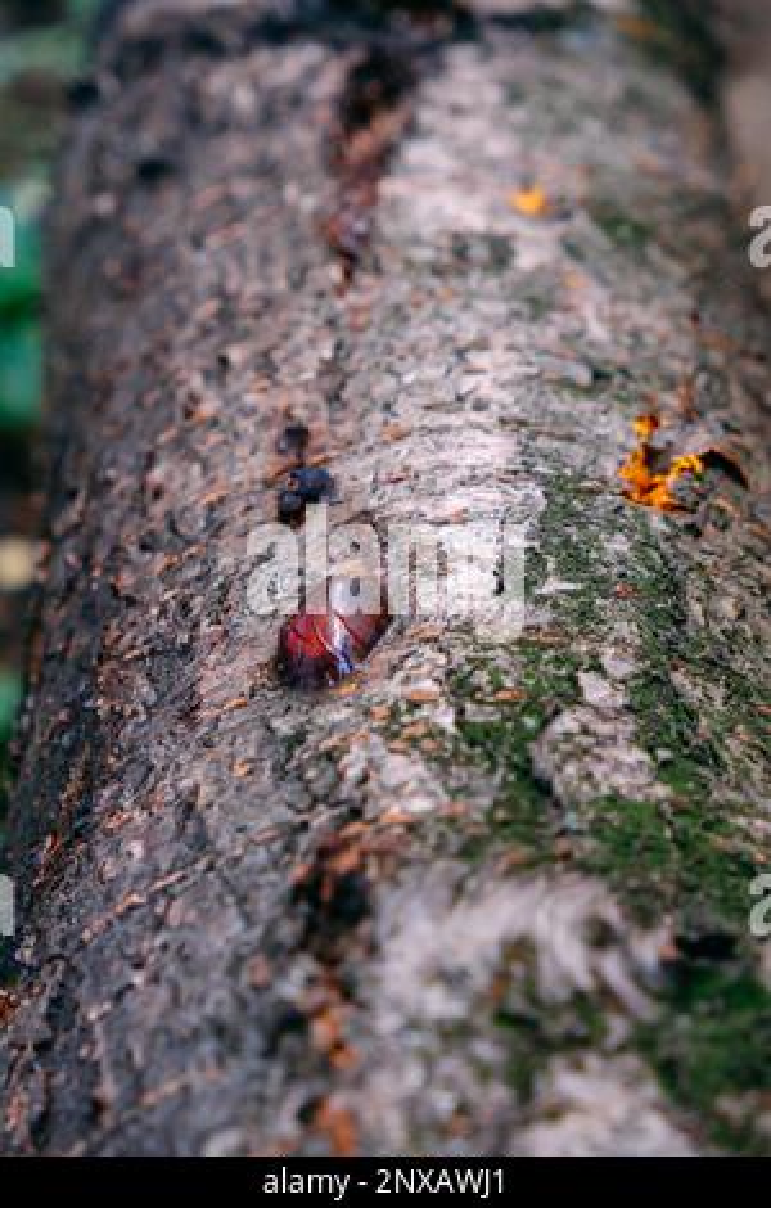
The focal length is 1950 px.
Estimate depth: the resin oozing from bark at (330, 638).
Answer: 401 millimeters.
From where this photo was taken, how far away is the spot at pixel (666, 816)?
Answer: 368 millimeters.
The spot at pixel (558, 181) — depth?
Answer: 556 millimeters.
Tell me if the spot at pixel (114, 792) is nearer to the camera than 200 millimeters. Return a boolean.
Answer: False
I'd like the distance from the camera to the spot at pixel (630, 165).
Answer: 579 millimeters.
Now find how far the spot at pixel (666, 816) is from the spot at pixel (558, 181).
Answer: 247 millimeters.
